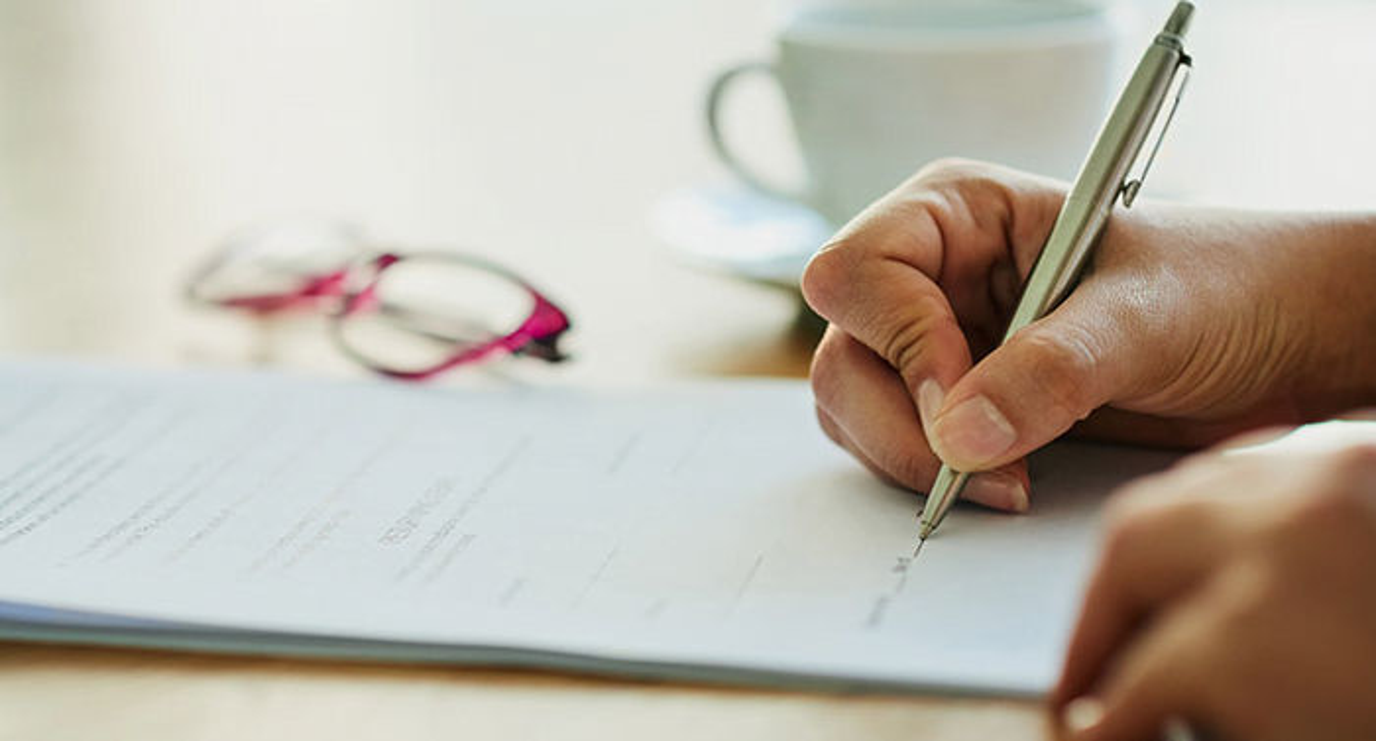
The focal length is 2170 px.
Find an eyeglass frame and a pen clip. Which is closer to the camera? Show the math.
Eyeglass frame: pixel (382, 260), depth ≈ 70.1 cm
Pen clip: pixel (1160, 134), depth ≈ 54.6 cm
Compare the depths: 54.6 < 70.1
Closer: pen clip
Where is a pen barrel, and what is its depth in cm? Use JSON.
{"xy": [1099, 185], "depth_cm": 52.7}
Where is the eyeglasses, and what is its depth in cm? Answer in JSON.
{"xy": [384, 297], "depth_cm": 73.8}
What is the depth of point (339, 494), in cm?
55.6
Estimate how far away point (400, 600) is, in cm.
49.6
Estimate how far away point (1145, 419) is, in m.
0.565
